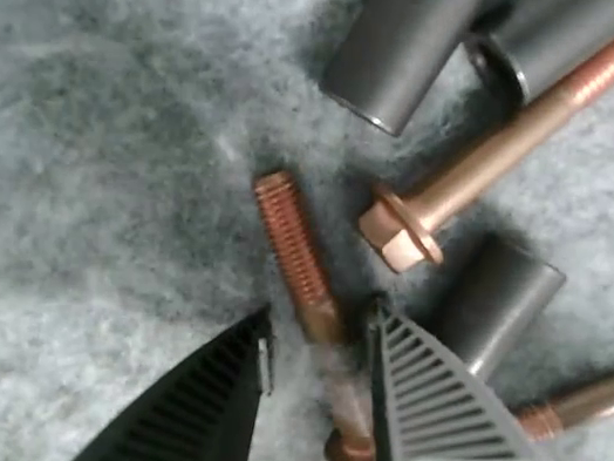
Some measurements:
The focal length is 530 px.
<question>What's the as-the-crow-flies distance from the copper bolt at <293, 250> to the grey mat at <75, 155>? No need to be exact. Write numbers in words.</question>
<answer>Five centimetres.</answer>
<question>From where this photo was taken, how far away is the surface at <220, 150>? No need to be exact. Write numbers in words.</question>
<answer>Eleven centimetres.</answer>
<question>So how far away from us is the copper bolt at <293, 250> in this picture? No need to be exact. Write numbers in words.</question>
<answer>Eleven centimetres.</answer>
<question>I'd like to know the distance between the surface at <161, 272> and the surface at <327, 222>. No need to be exact. Write numbers in words.</question>
<answer>Four centimetres.</answer>
<question>distance from the surface at <181, 113> to the surface at <220, 150>? No need to be exact. Write numbers in words.</question>
<answer>One centimetre.</answer>
<question>Would you say the grey mat at <75, 155> lies more than 4.8 centimetres from where the camera is?</question>
<answer>Yes.</answer>
